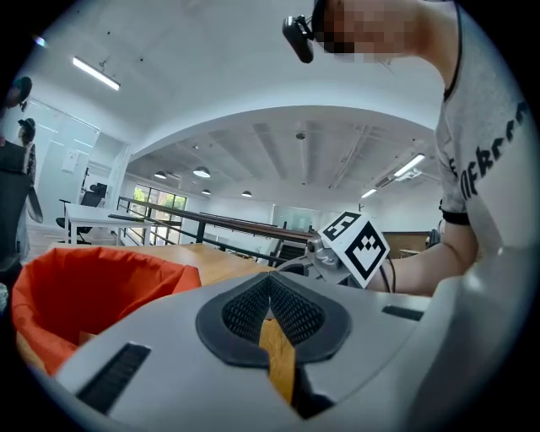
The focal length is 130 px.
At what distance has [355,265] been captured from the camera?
0.377 ft

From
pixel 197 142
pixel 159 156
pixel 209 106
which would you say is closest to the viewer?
pixel 209 106

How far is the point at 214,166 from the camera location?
4.700 metres

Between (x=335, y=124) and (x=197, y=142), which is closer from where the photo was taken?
(x=335, y=124)

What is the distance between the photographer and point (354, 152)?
272.6cm

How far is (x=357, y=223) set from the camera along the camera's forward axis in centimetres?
12.5

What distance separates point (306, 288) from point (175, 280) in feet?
0.465

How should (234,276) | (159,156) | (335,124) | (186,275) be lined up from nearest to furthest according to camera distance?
(186,275), (234,276), (335,124), (159,156)

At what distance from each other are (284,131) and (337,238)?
3159 millimetres

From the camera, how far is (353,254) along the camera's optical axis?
117mm

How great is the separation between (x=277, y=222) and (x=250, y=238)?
4.921 feet

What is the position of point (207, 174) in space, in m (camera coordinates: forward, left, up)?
(3.341, 1.739, 1.085)

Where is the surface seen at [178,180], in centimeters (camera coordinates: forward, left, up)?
(519.4, 429.1, 148.2)

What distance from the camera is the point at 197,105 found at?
144.3cm

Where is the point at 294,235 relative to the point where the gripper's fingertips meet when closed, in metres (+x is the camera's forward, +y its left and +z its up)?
(0.756, -0.173, -0.112)

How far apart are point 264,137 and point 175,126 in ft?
6.689

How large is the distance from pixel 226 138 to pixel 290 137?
1.751 meters

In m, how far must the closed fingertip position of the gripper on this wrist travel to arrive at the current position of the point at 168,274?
0.143

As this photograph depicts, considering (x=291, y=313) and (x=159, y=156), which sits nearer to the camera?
(x=291, y=313)

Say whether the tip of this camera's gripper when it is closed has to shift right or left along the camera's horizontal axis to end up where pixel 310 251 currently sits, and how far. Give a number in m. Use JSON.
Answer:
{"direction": "right", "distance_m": 0.055}

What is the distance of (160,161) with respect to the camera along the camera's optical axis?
4221 millimetres

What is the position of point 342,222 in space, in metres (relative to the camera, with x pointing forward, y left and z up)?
(0.158, -0.100, -0.014)

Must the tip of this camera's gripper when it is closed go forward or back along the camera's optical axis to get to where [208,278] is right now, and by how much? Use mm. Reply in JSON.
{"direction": "forward", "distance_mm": 363}

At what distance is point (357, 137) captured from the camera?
224.1 cm

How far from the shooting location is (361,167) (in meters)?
3.348

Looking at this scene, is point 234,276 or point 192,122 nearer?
point 234,276

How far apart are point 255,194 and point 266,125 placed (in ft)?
12.482
